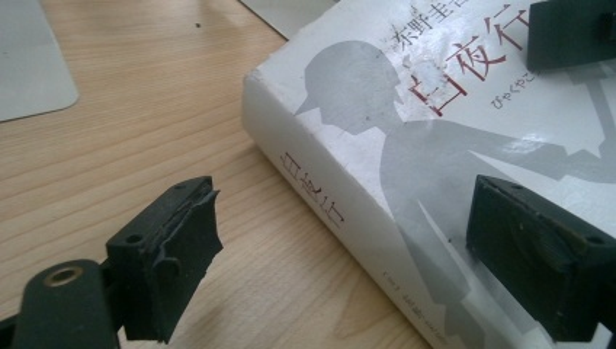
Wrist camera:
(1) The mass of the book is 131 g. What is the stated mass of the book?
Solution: The stated mass of the book is 131 g.
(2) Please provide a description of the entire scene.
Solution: A thick, pale book with grey silhouette artwork and red lettering lies at an angle on a light wood-grain surface. Black gripper parts extend into view from the lower left and the right. Portions of other pale, flat items are visible along the upper edge and at the upper left.
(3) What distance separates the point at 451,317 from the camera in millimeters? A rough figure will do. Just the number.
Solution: 95
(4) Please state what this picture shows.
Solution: The picture shows a thick, pale book with grey silhouettes and red characters on its cover, lying on a wood-grain surface with black gripper fingers in the foreground.
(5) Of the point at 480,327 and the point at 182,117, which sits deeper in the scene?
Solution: point at 182,117
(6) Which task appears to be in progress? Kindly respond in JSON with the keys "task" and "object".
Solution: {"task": "approaching or grasping an object with a gripper", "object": "book"}
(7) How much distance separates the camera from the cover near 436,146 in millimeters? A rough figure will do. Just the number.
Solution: 109
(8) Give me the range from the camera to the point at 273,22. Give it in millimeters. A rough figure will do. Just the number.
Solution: 252
